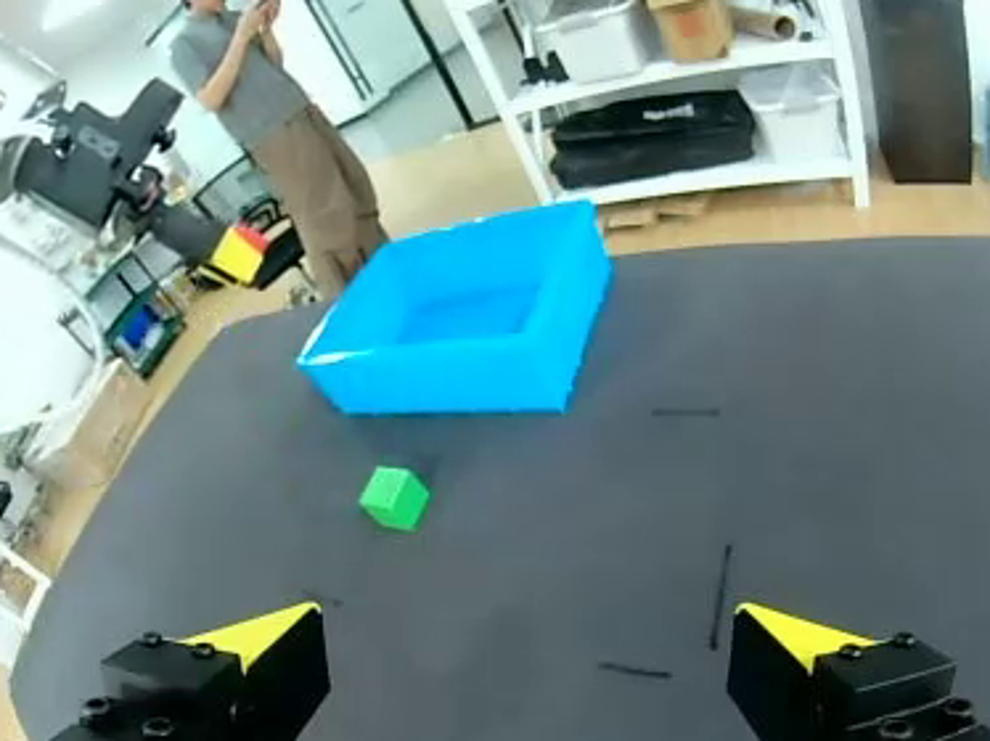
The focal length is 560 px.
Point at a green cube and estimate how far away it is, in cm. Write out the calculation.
Pixel: (395, 498)
Edge pixels: (367, 484), (424, 513)
Apparent span = √((424 − 367)² + (513 − 484)²) = 64 px
True span ≈ 4.4 cm
Distance from the camera = focal length × true span ÷ apparent span = 560 × 4.4 ÷ 64 = 38.5 cm
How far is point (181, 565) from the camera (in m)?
0.438
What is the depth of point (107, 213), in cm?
24.5
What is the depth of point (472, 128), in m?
3.381
